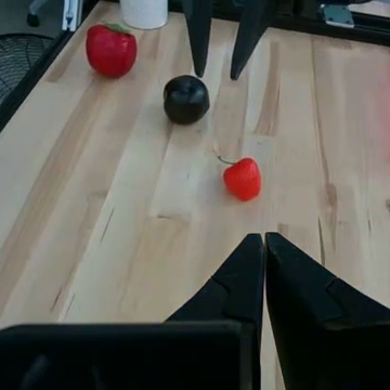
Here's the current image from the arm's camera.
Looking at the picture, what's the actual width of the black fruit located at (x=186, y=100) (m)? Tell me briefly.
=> It measures about 0.053 metres.
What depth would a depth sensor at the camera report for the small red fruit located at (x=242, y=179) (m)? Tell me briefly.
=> Depth: 0.360 metres.
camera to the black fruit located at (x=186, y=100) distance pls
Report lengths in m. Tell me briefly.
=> About 0.408 metres.
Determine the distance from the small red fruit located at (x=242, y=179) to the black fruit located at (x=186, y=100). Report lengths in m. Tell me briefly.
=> That's roughly 0.123 metres.
